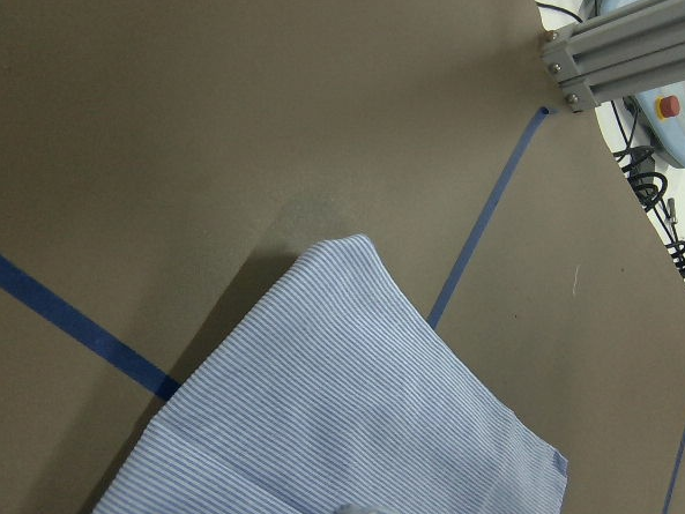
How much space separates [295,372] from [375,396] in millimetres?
62

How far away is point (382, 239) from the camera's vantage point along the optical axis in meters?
0.34

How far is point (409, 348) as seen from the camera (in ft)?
1.13

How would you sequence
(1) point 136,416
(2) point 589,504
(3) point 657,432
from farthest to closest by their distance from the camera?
(3) point 657,432, (2) point 589,504, (1) point 136,416

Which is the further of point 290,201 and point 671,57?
point 671,57

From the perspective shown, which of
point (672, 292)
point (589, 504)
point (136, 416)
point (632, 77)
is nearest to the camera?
point (136, 416)

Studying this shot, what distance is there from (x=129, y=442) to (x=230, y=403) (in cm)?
4.9

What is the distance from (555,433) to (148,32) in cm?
41.4

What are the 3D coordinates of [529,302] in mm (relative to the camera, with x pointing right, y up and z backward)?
(149, -36, -431)

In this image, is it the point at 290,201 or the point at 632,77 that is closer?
the point at 290,201

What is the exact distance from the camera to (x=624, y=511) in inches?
20.01

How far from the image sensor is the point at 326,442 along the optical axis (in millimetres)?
301

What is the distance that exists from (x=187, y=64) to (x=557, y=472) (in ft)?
1.33

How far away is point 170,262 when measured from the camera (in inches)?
10.15

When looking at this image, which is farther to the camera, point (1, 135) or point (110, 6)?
point (110, 6)

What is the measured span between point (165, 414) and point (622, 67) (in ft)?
1.34

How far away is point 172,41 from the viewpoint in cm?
26.4

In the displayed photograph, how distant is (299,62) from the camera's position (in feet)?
1.01

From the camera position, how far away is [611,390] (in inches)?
19.85

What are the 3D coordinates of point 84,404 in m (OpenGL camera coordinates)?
(-0.112, -0.064, -0.231)

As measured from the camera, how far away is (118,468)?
0.24 meters

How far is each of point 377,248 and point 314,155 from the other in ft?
0.23

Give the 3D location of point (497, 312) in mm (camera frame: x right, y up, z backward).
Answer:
(116, -42, -406)
